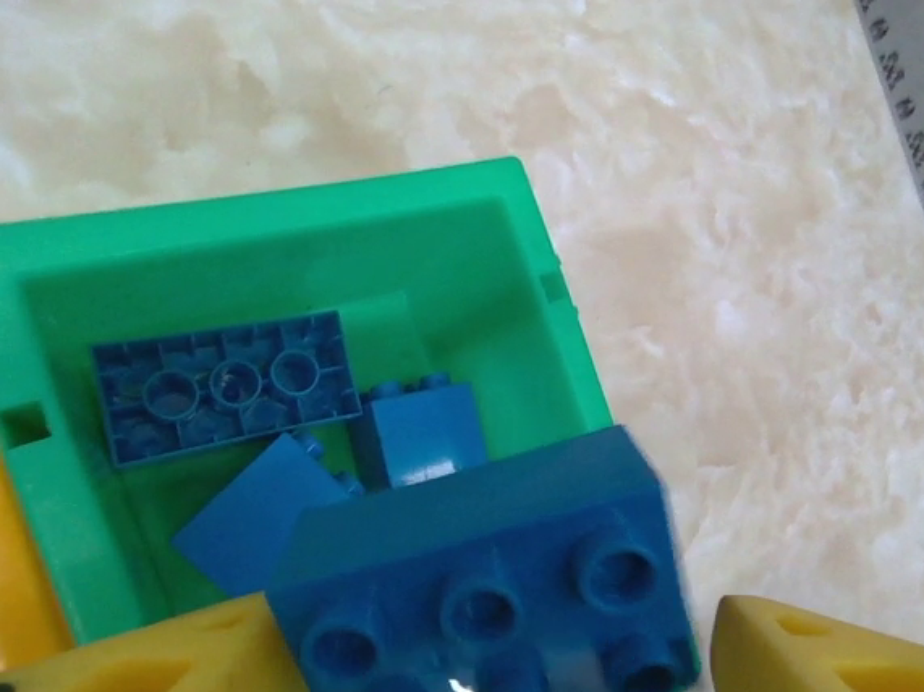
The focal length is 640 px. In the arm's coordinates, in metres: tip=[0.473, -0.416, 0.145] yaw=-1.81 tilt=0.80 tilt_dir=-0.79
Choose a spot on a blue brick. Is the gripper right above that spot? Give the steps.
Blue brick: at (487, 584)
Spot straight below the gripper: (512, 625)
Gap right in the image ≈ -0.013 m
Gap up in the image ≈ 0.007 m
Image right, in the arm's axes = (cos(yaw), sin(yaw)) = (cos(-1.81), sin(-1.81)) = (-0.237, -0.972)
Image up, in the arm's axes = (-sin(yaw), cos(yaw)) = (0.972, -0.237)
Move = gap right × image right + gap up × image up = -0.013 × (-0.237, -0.972) + 0.007 × (0.972, -0.237) = (0.010, 0.011) m
New position = tip + move = (0.473, -0.416) + (0.010, 0.011) = (0.483, -0.405) m
Length of the move = √(0.010² + 0.011²) = 0.015 m
Lined up (within 0.02 m)? 0.015 < 0.02, so yes
